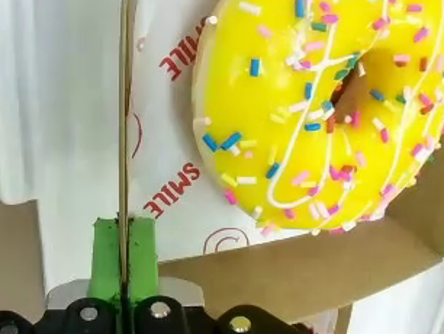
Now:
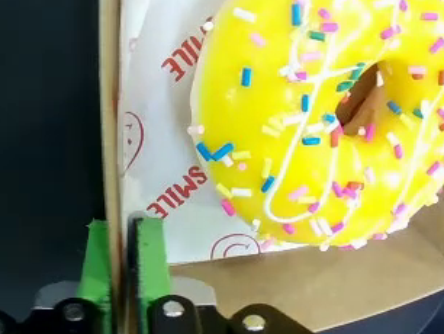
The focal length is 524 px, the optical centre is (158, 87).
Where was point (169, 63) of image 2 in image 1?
moved
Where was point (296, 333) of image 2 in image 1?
on the gripper
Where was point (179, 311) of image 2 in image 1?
on the gripper
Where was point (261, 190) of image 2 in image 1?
moved
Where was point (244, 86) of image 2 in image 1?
moved
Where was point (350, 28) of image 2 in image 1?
moved
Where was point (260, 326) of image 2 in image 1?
on the gripper
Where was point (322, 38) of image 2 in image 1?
moved
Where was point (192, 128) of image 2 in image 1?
moved
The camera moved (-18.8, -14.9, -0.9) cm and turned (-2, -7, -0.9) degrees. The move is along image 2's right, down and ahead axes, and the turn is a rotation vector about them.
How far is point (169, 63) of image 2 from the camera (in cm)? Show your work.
In image 1: it moved, so can't triangulate
Depth by eye ~ 14.2 cm
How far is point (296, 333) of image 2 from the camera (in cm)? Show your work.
In image 1: it moves with the camera, so can't triangulate
Depth by eye ~ 9.3 cm
